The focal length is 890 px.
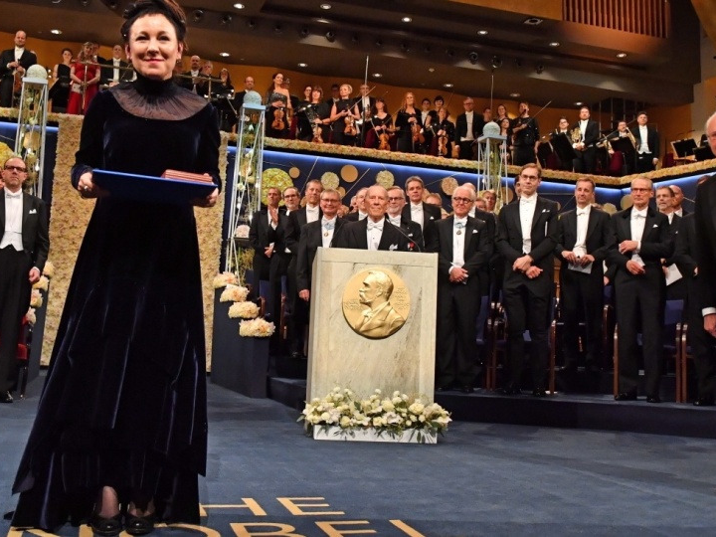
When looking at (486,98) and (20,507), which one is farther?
(486,98)

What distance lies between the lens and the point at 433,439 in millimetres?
4776

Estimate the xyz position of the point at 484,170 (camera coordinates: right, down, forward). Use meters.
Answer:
(1.59, -1.23, 11.15)

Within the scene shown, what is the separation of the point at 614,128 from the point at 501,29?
2684mm

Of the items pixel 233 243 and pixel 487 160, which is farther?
pixel 487 160

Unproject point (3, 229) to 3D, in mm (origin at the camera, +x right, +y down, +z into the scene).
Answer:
(-2267, -251, 5676)

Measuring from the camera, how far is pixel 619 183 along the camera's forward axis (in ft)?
46.2

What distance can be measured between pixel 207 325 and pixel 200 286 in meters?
7.68

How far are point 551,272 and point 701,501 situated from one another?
3124 mm

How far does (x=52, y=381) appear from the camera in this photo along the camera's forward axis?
89.5 inches

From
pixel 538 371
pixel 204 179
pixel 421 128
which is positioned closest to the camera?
pixel 204 179

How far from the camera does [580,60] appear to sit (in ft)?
52.1

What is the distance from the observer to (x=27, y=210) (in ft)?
18.8

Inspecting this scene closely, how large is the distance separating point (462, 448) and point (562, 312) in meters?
2.39

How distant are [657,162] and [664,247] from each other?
8.85 meters

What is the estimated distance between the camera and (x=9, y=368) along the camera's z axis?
19.2ft

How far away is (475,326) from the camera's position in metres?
6.26

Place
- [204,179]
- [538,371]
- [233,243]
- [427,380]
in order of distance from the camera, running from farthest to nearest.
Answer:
[233,243] → [538,371] → [427,380] → [204,179]

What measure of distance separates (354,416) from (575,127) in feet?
36.1

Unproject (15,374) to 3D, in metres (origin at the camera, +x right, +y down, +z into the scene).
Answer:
(-2.32, 0.72, 6.01)

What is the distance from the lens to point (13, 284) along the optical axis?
5.74m

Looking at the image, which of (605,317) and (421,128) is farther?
(421,128)

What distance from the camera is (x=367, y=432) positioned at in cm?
475
